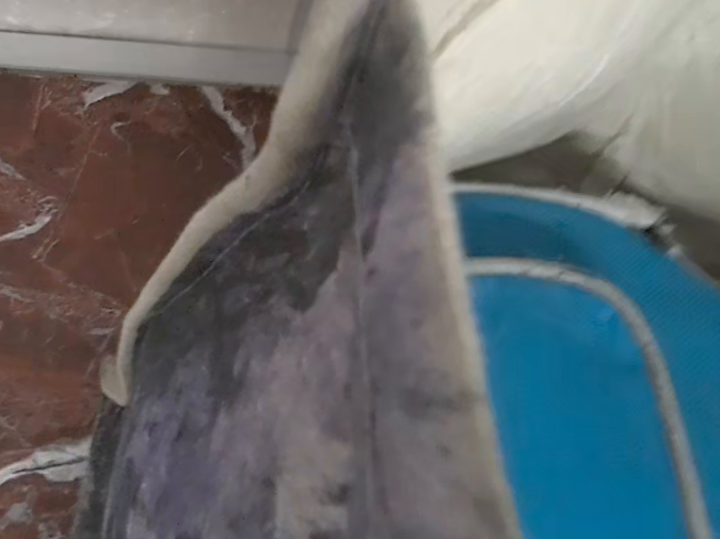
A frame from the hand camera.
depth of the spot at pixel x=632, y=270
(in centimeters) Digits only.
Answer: 22.7
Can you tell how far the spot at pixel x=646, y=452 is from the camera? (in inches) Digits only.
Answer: 7.9
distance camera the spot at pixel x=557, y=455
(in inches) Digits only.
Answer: 7.6
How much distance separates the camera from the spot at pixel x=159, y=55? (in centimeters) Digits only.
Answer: 38.6
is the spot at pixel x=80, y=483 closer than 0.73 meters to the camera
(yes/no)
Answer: yes
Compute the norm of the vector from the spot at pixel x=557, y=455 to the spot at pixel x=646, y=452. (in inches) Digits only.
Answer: 0.9
